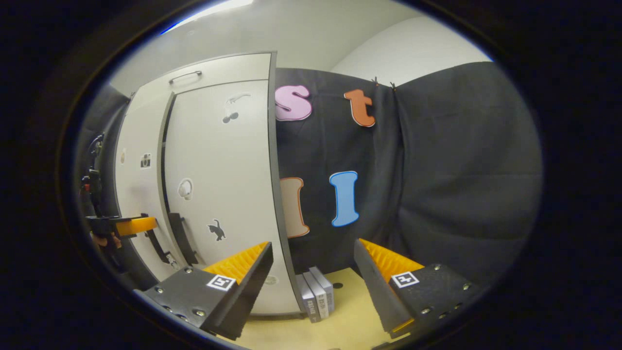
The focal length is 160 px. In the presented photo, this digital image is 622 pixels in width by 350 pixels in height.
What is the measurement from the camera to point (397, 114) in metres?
0.81

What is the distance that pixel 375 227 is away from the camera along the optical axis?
785 millimetres

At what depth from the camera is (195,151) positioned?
0.858 ft

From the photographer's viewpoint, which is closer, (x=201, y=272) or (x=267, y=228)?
(x=201, y=272)

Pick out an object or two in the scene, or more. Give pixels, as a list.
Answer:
- floor (340, 321)

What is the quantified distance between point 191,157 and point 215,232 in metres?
0.19

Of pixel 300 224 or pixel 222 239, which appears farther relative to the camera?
pixel 300 224

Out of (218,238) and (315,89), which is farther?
(315,89)

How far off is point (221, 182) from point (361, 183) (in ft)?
2.10

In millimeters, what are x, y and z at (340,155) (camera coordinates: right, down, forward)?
(135, -122, 728)

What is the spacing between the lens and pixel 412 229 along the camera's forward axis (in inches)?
28.13

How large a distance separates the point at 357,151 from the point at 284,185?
15.88 inches

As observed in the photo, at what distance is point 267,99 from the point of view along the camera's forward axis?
1.026 feet

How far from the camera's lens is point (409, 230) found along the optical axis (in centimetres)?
73.2

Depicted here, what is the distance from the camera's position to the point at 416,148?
28.56 inches

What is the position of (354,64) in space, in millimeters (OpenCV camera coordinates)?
(642, -1945, 1700)

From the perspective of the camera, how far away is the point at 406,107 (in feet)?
2.58

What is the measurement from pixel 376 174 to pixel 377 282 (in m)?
0.75
